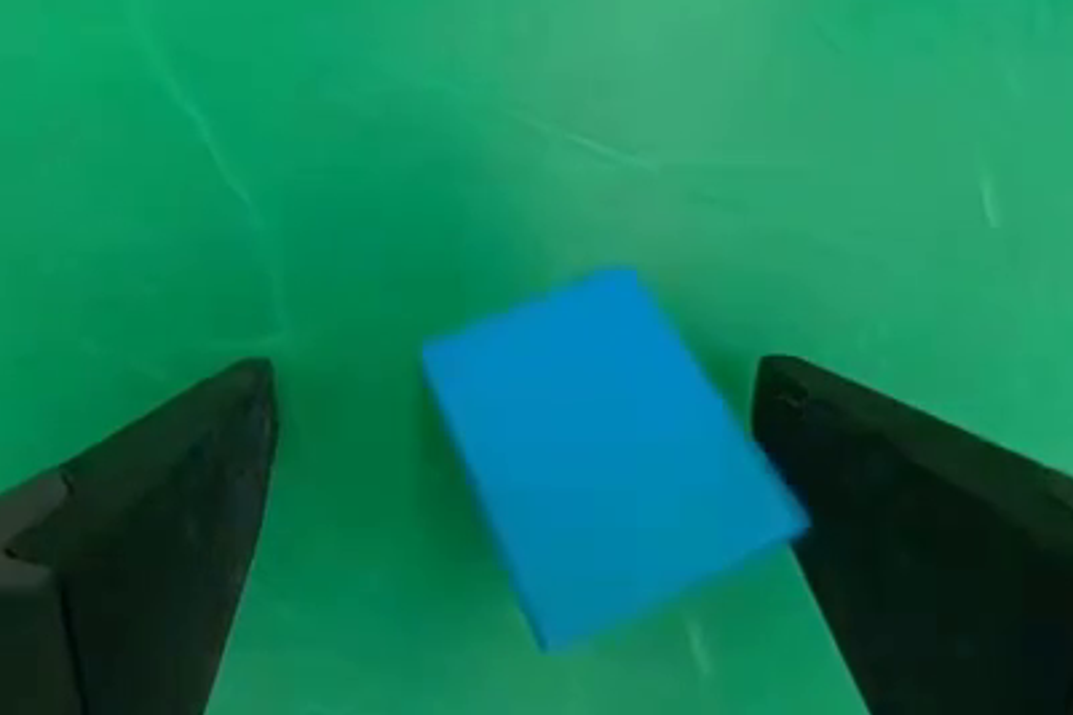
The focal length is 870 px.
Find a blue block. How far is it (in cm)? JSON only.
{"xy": [611, 453], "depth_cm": 9.2}
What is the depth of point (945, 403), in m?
0.113
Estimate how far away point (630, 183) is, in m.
0.112
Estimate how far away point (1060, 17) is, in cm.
11.6
